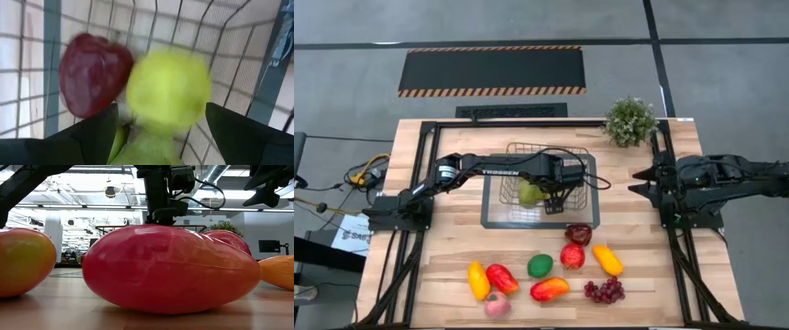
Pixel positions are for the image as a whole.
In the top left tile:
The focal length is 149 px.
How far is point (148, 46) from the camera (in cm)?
17.5
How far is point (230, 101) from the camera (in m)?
0.17
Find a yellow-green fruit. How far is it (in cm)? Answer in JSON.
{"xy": [167, 89], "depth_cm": 10.8}
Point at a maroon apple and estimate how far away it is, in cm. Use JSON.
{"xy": [94, 80], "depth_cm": 13.0}
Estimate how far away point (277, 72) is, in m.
0.15
